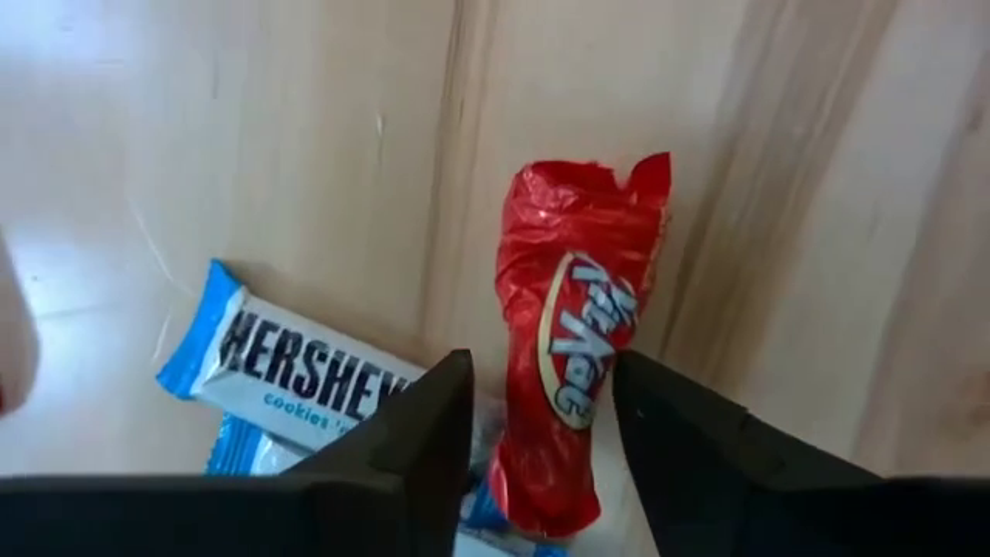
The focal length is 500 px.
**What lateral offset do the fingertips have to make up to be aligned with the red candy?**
0.5 cm right

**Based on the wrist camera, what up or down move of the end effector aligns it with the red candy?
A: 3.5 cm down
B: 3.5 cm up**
B

